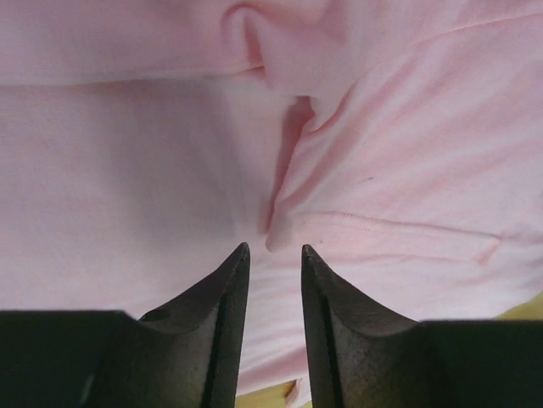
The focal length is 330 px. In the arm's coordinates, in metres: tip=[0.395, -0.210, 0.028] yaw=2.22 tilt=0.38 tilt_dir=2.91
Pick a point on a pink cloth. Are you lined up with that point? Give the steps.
Pink cloth: pixel (176, 131)
Where the gripper would land: (267, 235)
Error right in the picture ≈ -0.033 m
Error up in the picture ≈ 0.057 m
Picture right, in the arm's axes = (cos(yaw), sin(yaw)) = (cos(2.22), sin(2.22)) = (-0.605, 0.797)
Picture up, in the arm's axes = (-sin(yaw), cos(yaw)) = (-0.797, -0.605)
Move = error right × picture right + error up × picture up = -0.033 × (-0.605, 0.797) + 0.057 × (-0.797, -0.605) = (-0.025, -0.061) m
Target = tip + move = (0.395, -0.210) + (-0.025, -0.061) = (0.370, -0.271) m
Distance to move = √((-0.025)² + (-0.061)²) = 0.066 m
Lined up (within 0.02 m)? 0.066 ≥ 0.02, so no
